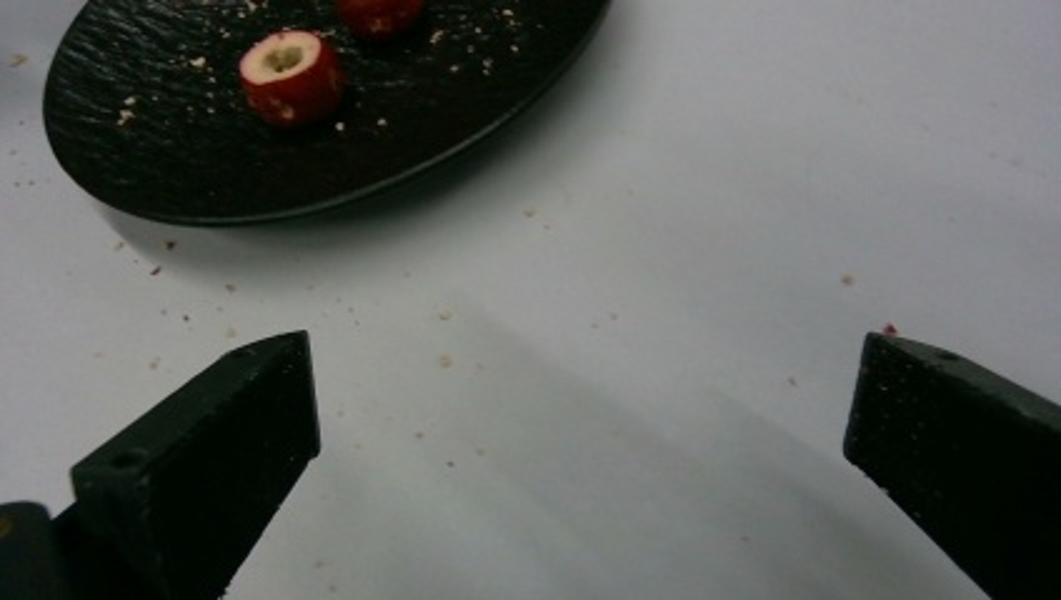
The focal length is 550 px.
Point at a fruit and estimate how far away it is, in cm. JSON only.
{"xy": [291, 76], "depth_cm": 16.1}
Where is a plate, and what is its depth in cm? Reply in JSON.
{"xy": [161, 161], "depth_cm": 17.2}
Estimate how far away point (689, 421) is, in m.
0.12
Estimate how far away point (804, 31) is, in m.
0.18
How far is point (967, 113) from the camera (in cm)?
15.2
